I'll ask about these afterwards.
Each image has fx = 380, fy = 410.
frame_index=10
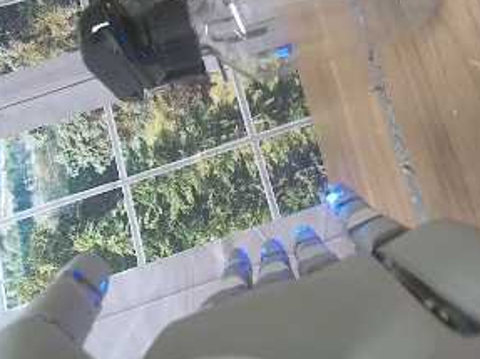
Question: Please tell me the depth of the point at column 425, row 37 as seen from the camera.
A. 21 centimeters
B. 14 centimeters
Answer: A. 21 centimeters

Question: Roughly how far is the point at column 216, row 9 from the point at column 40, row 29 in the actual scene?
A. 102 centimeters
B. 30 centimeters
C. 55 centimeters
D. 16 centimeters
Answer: C. 55 centimeters

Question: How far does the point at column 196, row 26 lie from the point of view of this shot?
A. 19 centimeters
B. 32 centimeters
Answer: A. 19 centimeters

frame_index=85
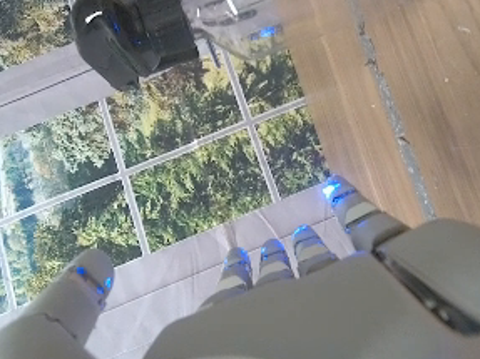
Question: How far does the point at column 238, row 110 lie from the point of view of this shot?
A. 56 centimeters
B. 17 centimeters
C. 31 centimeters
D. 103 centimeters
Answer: A. 56 centimeters

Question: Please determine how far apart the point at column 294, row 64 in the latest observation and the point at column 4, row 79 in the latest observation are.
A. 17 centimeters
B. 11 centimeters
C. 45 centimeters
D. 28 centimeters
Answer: C. 45 centimeters

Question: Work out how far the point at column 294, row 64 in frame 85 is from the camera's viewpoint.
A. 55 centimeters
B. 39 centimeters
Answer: A. 55 centimeters

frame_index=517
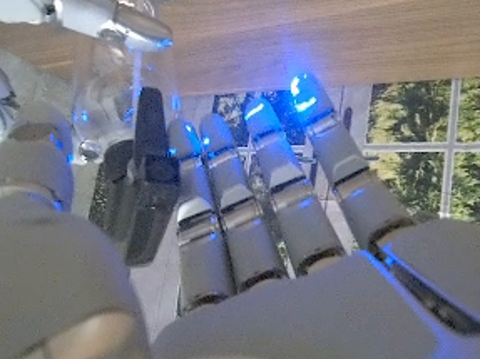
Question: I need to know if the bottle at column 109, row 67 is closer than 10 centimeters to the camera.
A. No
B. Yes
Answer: A. No

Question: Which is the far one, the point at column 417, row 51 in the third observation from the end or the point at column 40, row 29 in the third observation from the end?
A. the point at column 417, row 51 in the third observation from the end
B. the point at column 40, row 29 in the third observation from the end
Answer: B. the point at column 40, row 29 in the third observation from the end

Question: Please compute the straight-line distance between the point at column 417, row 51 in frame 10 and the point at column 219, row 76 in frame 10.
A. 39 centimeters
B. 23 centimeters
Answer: A. 39 centimeters

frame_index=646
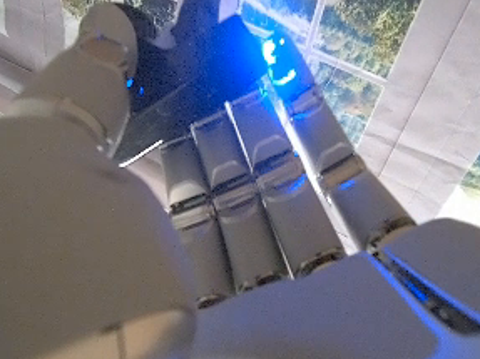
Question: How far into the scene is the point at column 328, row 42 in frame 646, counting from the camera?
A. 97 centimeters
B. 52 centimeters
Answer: B. 52 centimeters

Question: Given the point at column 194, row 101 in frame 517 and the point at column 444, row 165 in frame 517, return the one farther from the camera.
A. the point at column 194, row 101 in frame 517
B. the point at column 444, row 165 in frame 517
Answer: A. the point at column 194, row 101 in frame 517

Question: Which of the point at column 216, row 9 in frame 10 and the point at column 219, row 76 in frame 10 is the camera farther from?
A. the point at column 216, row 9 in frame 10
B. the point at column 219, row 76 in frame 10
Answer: B. the point at column 219, row 76 in frame 10

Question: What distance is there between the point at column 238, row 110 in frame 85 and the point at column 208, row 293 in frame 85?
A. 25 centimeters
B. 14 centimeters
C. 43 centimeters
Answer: A. 25 centimeters

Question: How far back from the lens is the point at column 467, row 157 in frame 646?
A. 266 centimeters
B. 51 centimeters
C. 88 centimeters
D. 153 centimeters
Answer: B. 51 centimeters

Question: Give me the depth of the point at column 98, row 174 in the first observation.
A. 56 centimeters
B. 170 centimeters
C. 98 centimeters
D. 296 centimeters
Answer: A. 56 centimeters

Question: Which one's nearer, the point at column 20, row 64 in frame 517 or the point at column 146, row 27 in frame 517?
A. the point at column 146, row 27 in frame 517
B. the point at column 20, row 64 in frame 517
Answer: A. the point at column 146, row 27 in frame 517

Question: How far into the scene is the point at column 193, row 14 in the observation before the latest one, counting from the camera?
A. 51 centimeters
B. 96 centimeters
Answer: A. 51 centimeters

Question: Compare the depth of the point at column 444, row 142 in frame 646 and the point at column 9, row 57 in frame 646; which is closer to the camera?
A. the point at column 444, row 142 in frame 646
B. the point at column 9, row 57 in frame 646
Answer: A. the point at column 444, row 142 in frame 646

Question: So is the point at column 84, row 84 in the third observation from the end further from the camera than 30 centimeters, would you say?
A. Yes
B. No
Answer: A. Yes

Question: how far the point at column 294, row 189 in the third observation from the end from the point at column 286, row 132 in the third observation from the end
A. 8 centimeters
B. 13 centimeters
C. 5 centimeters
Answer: A. 8 centimeters

